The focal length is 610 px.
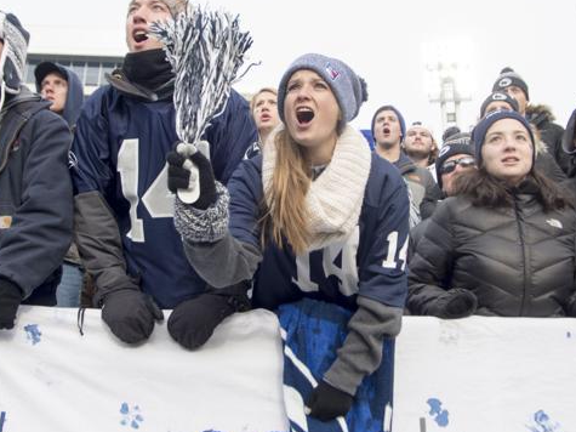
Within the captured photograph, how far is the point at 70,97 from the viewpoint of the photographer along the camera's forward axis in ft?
13.8

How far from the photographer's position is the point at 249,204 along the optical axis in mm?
2127

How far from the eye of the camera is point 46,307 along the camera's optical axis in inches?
90.3

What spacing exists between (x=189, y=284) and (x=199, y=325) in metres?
0.25

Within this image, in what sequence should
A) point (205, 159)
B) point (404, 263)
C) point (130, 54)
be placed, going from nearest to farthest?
point (205, 159), point (404, 263), point (130, 54)

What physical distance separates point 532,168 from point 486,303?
0.73 m

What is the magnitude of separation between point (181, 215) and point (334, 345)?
0.74 meters

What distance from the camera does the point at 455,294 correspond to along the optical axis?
2.38 metres

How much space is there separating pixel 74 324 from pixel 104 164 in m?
0.63

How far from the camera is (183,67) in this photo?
1734 mm

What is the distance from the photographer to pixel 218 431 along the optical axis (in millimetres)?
2153

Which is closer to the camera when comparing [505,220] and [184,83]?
[184,83]

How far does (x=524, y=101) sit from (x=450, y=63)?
77.7 ft

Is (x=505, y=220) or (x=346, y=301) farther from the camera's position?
(x=505, y=220)

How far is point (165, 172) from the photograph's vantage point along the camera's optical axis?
2379mm

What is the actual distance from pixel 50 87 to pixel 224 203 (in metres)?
3.05

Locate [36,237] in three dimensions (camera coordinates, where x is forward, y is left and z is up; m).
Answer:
(2.18, 0.90, -0.08)

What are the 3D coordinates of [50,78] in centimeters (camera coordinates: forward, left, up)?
(427, 169, 98)

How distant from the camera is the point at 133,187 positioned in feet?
7.77

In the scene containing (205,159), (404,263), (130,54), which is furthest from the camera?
(130,54)

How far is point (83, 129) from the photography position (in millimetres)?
2435

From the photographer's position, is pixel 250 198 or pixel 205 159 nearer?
pixel 205 159

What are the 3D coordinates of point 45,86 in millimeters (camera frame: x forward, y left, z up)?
(4231, 1707, 909)
